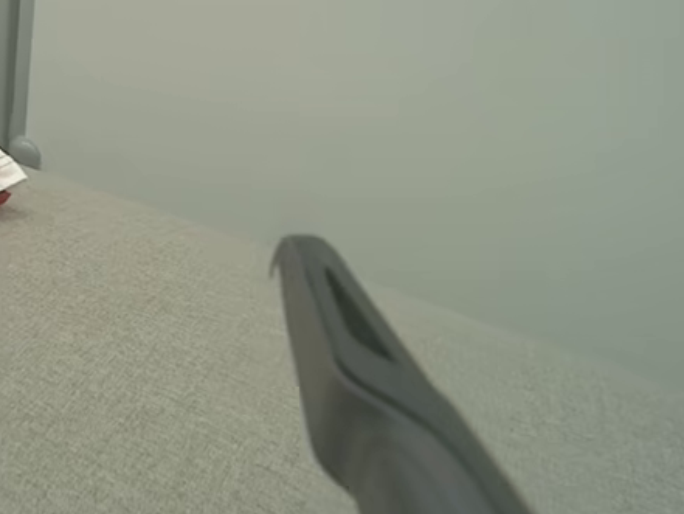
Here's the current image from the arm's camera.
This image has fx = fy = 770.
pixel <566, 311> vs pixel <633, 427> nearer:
pixel <633, 427>
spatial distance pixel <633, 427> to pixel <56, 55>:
0.577 meters
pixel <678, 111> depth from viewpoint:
0.613 meters
